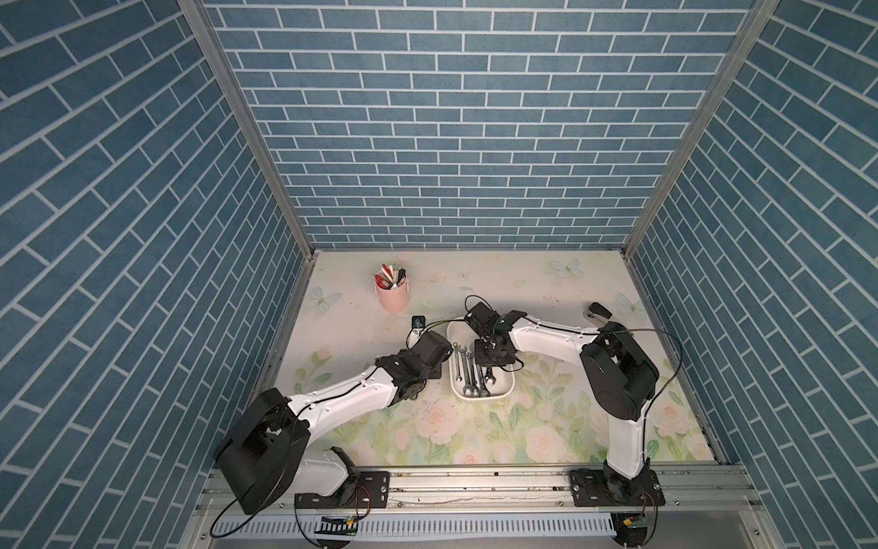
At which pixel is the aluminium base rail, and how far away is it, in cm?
(484, 486), 76.6 cm
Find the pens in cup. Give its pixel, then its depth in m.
(391, 276), 1.032 m
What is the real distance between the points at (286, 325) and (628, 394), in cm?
98.8
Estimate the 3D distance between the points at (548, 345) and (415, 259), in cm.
70.4
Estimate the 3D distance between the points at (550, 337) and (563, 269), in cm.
62.7
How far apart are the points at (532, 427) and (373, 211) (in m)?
0.82
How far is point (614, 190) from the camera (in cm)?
107.8
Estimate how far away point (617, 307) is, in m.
1.09
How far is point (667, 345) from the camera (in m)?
1.05
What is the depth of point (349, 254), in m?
1.23
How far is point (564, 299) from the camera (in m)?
1.11
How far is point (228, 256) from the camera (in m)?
0.83
